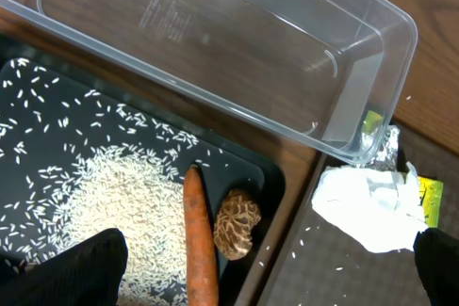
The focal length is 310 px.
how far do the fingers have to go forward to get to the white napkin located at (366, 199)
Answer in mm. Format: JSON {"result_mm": 180}
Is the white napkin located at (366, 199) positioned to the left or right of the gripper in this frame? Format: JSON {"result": "right"}
